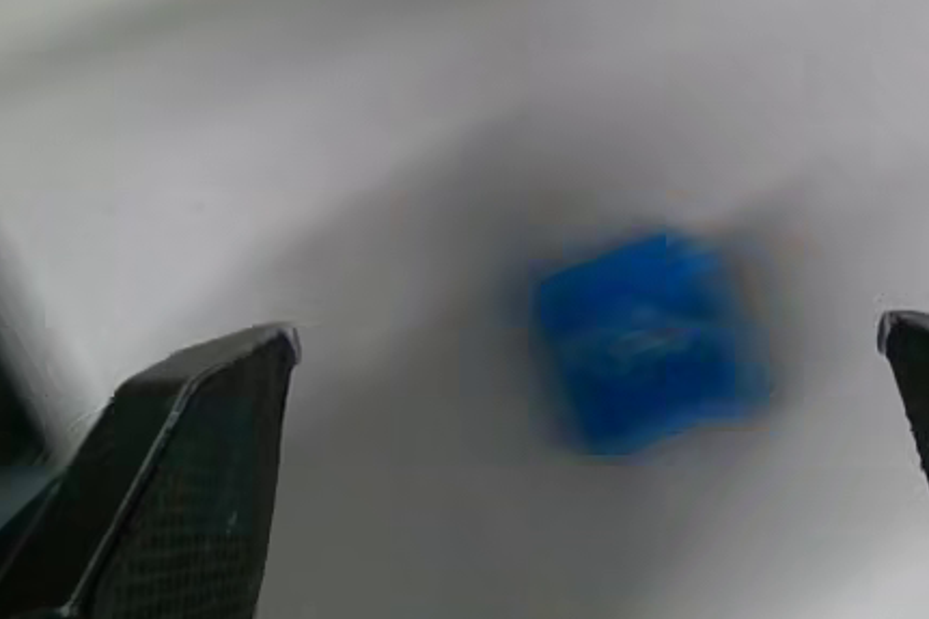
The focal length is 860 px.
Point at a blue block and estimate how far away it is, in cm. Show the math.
Position in the image: (645, 326)
Opposite edges: (616, 249), (682, 429)
Span in the image = sqrt((682 - 616)**2 + (429 - 249)**2) = 192 px
Actual span ~ 3.2 cm
Depth = focal length * actual span / span in the image = 860 * 3.2 / 192 = 14.3 cm
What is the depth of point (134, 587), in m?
0.061
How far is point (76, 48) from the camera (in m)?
0.141
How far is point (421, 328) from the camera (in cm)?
14.0
